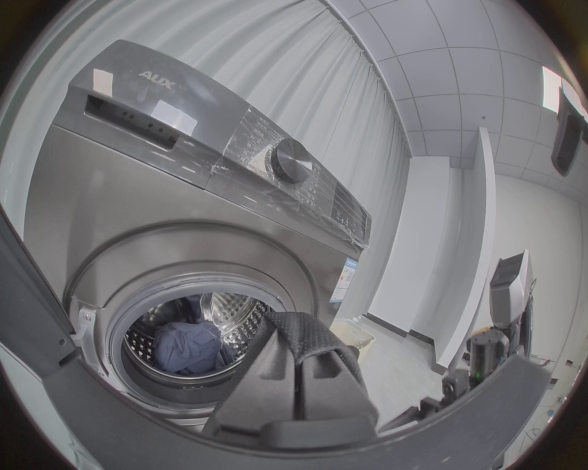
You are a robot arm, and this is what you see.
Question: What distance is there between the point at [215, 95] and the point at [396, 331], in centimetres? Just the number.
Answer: 253.1

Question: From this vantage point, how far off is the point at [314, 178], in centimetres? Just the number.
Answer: 24.1

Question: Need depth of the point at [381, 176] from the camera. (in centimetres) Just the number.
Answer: 150.6

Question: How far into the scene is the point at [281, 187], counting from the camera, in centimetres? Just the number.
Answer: 19.8

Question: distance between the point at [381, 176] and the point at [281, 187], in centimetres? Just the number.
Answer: 170.6

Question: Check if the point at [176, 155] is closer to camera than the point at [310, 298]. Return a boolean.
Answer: True

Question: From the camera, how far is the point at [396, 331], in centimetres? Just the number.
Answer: 165.4

